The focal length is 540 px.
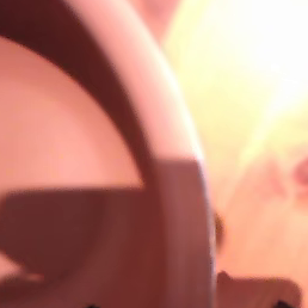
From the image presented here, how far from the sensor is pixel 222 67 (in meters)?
0.219

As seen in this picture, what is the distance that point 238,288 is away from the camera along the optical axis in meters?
0.223

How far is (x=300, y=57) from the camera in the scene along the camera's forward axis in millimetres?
216

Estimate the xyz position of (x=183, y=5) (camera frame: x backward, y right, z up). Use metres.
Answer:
(-0.220, 0.012, 0.059)

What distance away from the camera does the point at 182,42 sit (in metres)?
0.221

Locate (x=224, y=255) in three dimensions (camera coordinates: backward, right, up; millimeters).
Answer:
(-223, 29, -43)

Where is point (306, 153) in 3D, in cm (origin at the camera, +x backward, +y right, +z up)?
(-21.6, 6.1, 0.0)

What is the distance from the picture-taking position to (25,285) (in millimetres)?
212

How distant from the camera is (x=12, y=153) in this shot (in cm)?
20.7

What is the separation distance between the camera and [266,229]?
0.220 metres

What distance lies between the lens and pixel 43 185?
0.208 meters

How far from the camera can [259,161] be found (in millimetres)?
219

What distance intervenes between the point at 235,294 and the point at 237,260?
0.014 meters
